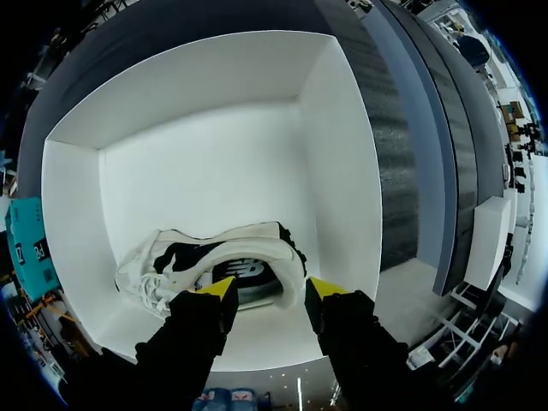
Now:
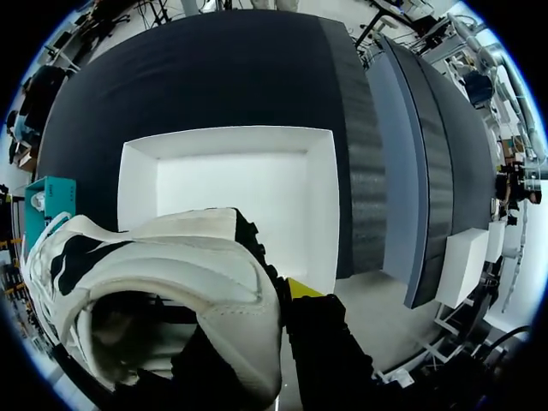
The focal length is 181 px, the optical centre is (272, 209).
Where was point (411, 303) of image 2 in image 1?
[442, 288]
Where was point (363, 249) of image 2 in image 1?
[393, 234]
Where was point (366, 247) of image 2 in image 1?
[397, 231]
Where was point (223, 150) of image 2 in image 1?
[171, 114]
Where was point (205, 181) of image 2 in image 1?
[153, 164]
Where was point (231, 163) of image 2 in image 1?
[187, 130]
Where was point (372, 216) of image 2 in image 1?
[402, 186]
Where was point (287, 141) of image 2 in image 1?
[262, 75]
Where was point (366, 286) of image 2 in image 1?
hidden
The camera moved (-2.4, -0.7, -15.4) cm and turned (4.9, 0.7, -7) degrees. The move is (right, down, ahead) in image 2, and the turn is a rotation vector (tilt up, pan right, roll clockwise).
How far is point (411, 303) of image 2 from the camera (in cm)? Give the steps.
Same point in image 1: (442, 288)
Lens distortion: too large to triangulate
Depth ~ 50.5 cm
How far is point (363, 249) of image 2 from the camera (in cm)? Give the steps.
Same point in image 1: (393, 234)
Lens distortion: too large to triangulate
Depth ~ 44.1 cm
